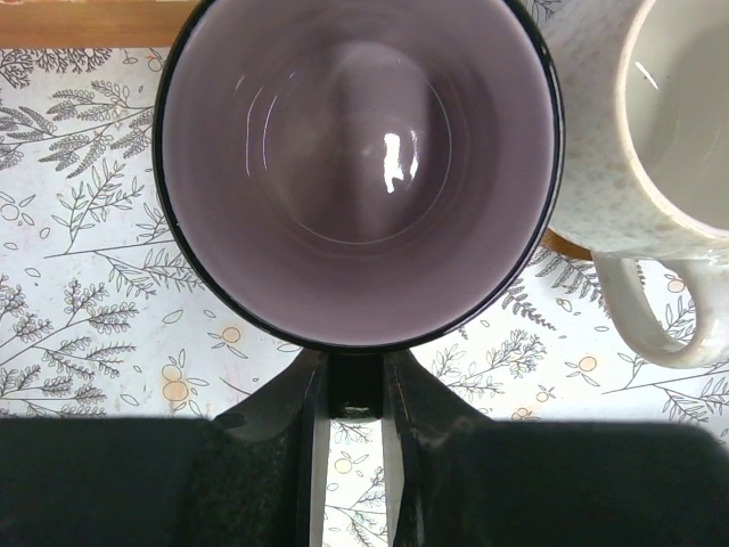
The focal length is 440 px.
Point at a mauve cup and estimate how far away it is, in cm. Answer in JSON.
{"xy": [358, 153], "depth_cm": 12.7}
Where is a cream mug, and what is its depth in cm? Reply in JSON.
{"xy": [641, 63], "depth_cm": 17.5}
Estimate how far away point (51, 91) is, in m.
0.193
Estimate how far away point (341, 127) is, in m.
0.125
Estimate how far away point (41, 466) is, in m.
0.032
